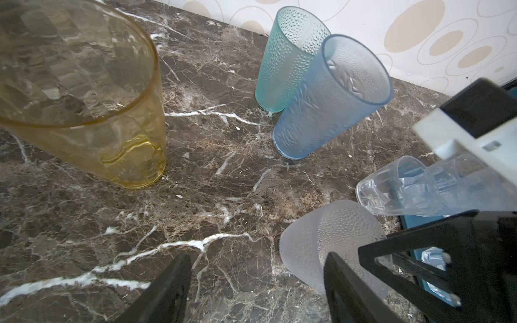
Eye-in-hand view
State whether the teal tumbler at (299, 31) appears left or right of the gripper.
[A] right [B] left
[A] right
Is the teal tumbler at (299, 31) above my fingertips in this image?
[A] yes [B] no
[A] yes
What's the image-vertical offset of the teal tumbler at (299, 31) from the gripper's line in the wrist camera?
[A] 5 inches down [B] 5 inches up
[B] 5 inches up
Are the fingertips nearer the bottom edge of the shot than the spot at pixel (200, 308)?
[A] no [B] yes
[A] no
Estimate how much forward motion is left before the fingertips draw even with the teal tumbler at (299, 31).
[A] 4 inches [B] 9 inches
[B] 9 inches
